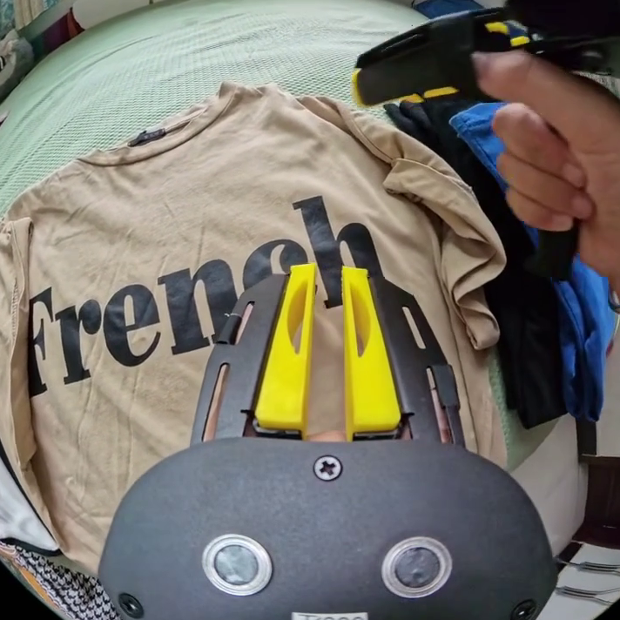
Let me know the depth of the light brown t-shirt at pixel [198, 206]. Measure in cm.
Answer: about 21.8 cm
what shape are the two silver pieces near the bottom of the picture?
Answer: round, like flat discs
Camera-to-spot at [420, 269] range? Measure in cm.
Answer: about 22.3 cm
Can you tell if the spot at [150, 308] is closer to the camera than the spot at [310, 489]?
Answer: no
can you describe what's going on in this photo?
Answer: a beige top with big black lettering is spread out on a light green textured cover, with black and blue fabric lying to its right. a black gripper with yellow fingers reaches over it from the bottom, and a hand holds a similar device at the upper right. some white and patterned fabric is visible at the lower left.
Report the point-to-point distance between the spot at [454, 138] and the light brown t-shirt at pixel [198, 206]. Measure in cm.
Answer: about 27.2 cm
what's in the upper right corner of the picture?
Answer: it's a hand holding a black and yellow gripper.
